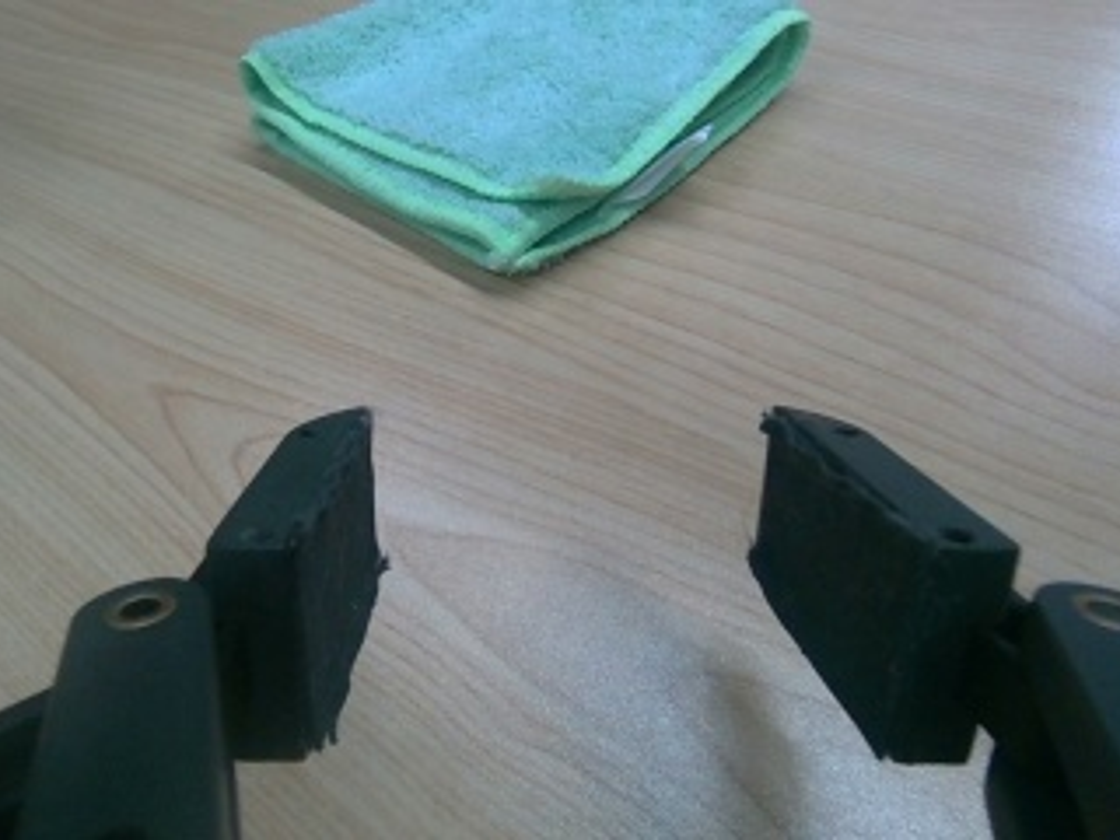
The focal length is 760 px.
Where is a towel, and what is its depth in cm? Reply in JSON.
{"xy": [533, 106], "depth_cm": 20.5}
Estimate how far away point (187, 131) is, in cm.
25.9
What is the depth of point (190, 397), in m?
0.17
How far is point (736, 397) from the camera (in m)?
0.16
